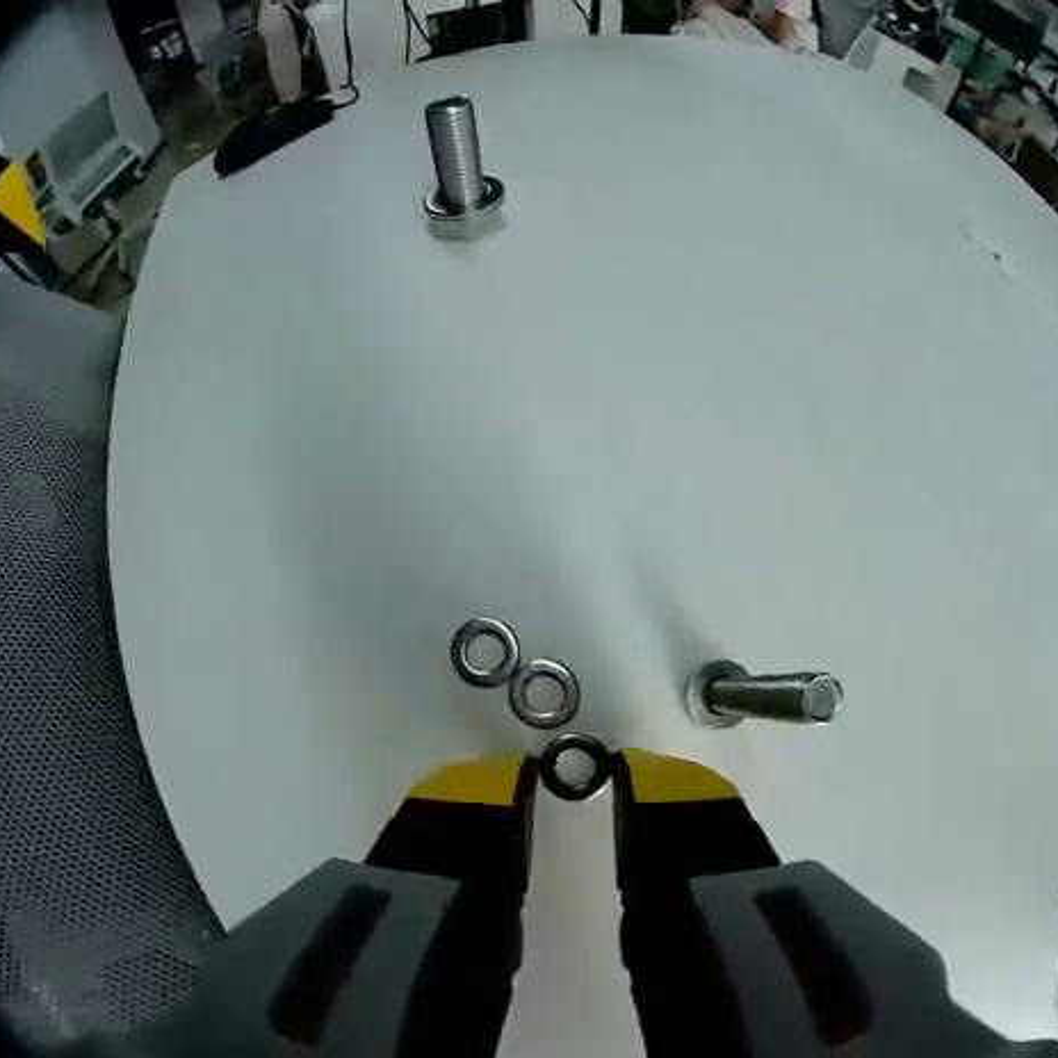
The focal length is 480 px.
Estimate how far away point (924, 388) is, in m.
0.159
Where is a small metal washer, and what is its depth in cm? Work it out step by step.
Pixel: (482, 628)
Endpoints: (485, 619), (485, 687)
Size in the image = 687 − 619 = 68 px
Actual size ≈ 2.0 cm
Distance from the camera = focal length × actual size / size in the image = 480 × 2.0 / 68 = 14.1 cm
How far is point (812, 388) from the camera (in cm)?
15.8
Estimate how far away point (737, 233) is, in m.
0.186
